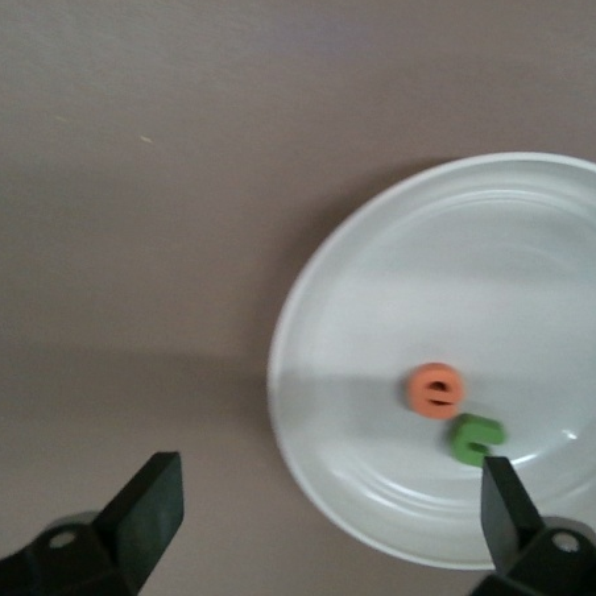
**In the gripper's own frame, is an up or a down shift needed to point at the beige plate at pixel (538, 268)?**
Up

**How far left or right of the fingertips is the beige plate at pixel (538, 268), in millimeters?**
87 millimeters to the right

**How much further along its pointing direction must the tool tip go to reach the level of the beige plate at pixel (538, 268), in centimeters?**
Approximately 7 centimeters

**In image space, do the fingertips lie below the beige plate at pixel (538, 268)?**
Yes

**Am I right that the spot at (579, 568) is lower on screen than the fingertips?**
Yes

